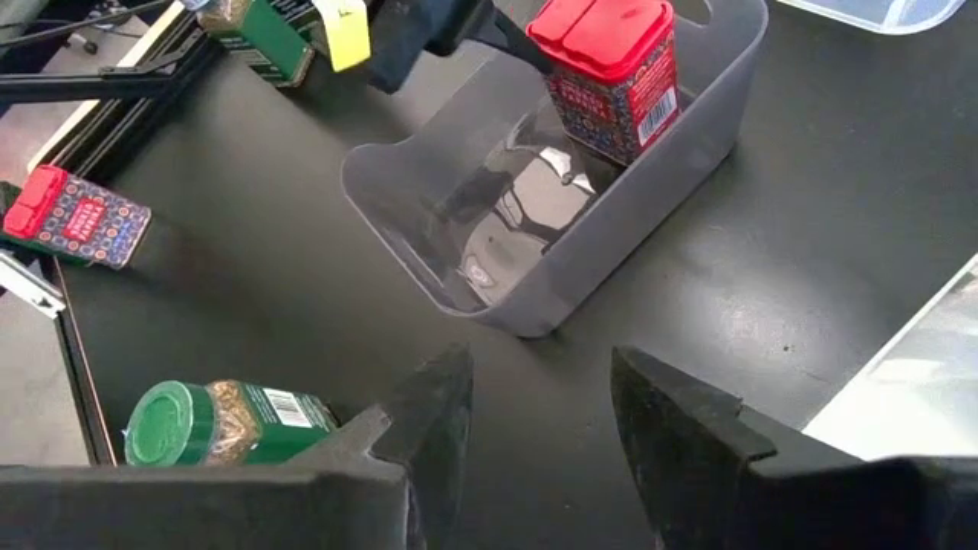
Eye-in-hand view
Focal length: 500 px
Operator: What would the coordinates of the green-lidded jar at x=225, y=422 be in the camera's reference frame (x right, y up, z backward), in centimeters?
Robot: -13.0, -6.8, -23.8
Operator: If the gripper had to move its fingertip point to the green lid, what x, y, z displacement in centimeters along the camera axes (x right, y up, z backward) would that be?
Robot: -15.9, -4.5, -11.8
